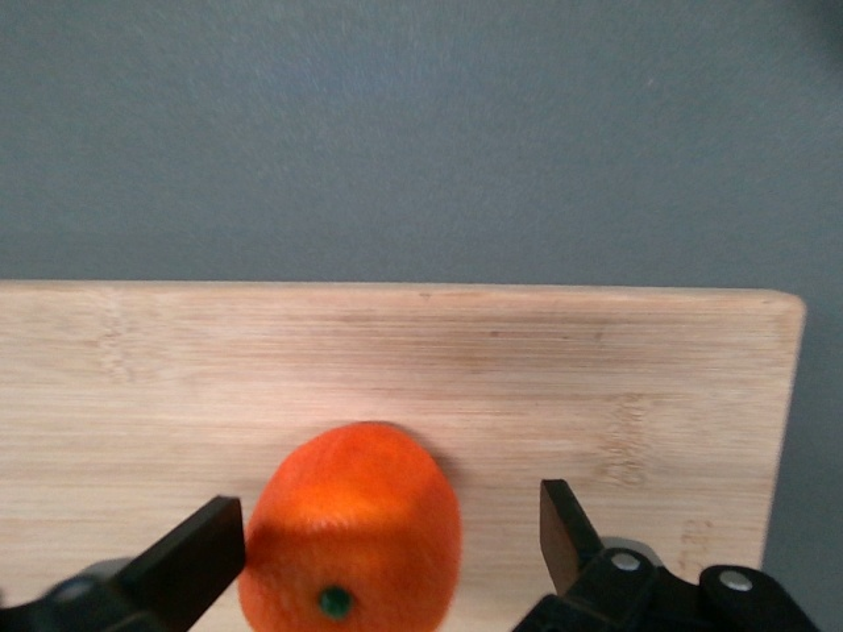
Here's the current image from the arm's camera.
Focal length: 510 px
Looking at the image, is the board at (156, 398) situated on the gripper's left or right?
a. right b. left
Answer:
b. left
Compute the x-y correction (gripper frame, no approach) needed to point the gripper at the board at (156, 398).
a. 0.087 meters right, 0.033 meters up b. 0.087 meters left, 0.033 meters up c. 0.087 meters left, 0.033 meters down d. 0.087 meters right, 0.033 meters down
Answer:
b. 0.087 meters left, 0.033 meters up
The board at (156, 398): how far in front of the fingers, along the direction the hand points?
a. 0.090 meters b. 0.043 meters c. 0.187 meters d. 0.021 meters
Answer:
d. 0.021 meters
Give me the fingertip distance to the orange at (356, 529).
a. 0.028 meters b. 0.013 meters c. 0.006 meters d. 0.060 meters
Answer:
a. 0.028 meters
